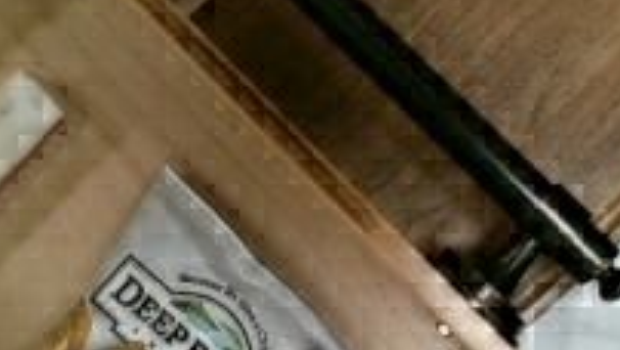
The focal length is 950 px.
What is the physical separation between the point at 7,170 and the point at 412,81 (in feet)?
0.60

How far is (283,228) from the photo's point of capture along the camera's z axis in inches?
17.37

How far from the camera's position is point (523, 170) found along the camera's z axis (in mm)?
376

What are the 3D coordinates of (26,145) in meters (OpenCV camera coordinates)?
(-0.125, -0.013, 0.422)

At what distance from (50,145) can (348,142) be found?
14.2cm

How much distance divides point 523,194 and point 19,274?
0.783 ft

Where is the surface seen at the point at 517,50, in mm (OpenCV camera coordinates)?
(99, -59, 449)

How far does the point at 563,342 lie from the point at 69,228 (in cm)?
24.1

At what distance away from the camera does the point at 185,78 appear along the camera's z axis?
451mm

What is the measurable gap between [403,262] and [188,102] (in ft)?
0.49

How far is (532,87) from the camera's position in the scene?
0.45 meters

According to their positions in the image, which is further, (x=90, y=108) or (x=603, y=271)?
(x=90, y=108)

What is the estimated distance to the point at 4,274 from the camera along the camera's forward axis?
45.4 centimetres

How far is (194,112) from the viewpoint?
450 mm

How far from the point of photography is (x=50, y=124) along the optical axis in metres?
0.42

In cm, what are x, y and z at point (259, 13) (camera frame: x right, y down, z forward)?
(-2.5, -7.9, 46.5)

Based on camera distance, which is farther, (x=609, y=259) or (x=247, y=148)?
(x=247, y=148)

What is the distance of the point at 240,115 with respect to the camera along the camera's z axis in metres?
0.37

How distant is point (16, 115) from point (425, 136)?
187 millimetres

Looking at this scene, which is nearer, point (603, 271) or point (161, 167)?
point (603, 271)

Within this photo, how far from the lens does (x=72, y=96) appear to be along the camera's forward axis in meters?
0.46
